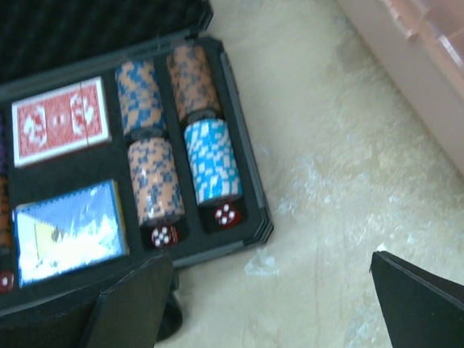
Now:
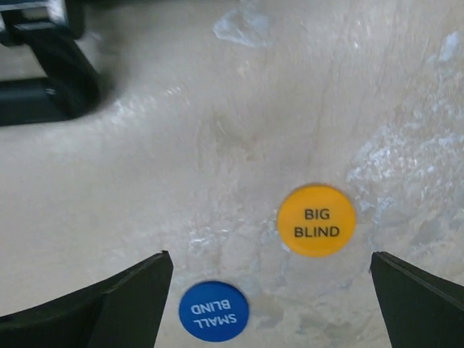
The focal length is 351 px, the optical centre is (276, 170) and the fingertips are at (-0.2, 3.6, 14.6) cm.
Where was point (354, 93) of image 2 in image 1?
[334, 290]
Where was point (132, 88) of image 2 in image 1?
[199, 313]
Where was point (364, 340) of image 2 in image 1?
out of view
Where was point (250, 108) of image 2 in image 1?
[272, 312]
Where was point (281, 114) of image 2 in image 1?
[292, 313]
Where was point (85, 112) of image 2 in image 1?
[173, 333]
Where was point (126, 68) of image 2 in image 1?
[196, 301]
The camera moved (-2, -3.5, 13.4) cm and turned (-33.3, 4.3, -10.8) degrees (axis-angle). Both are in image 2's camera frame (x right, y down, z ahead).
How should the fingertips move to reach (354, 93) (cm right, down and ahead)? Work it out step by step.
In image 1: (334, 290)
Lens distortion: small
With the camera's turn undone = (334, 290) rotated by (33.3, -4.3, 10.8) degrees = (302, 87)
Parallax in x = 302 - 354 = -52 px
Pixels from centre = 302 - 276 = 26 px
Depth = (focal length · move right - pixels from centre · move ahead) / parallax = (351 · (-2) - 26 · 13.4) / (-52) = (-702 - 348.4) / (-52) = -1050.4 / (-52) = 20.2 cm
Right of the camera = (x - centre x) · depth / focal length = (354 - 276) · 20.2 / 351 = 4.5 cm
Down from the camera = (y - centre y) · depth / focal length = (93 - 170) · 20.2 / 351 = -4.4 cm
Offset = (right, down, depth) - fingertips = (4.5, -4.4, 20.2) - (-0.2, 3.6, 14.6) = (4.7, -8.0, 5.6) cm
Between the fingers? no
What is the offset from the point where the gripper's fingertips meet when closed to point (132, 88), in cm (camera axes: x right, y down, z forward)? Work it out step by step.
In image 1: (199, 313)
Lens distortion: small
With the camera's turn undone = (199, 313) rotated by (33.3, -4.3, 10.8) degrees = (169, 84)
Parallax in x = 169 - 132 = 37 px
Pixels from centre = 169 - 276 = -107 px
Depth = (focal length · move right - pixels from centre · move ahead) / parallax = (351 · (-2) - (-107) · 13.4) / 37 = (-702 - (-1433.8)) / 37 = 731.8 / 37 = 19.8 cm
Right of the camera ≈ -8.2 cm
Down from the camera ≈ -4.7 cm
Offset = (right, down, depth) - fingertips = (-8.2, -4.7, 19.8) - (-0.2, 3.6, 14.6) = (-8.0, -8.3, 5.2) cm
Between the fingers? no
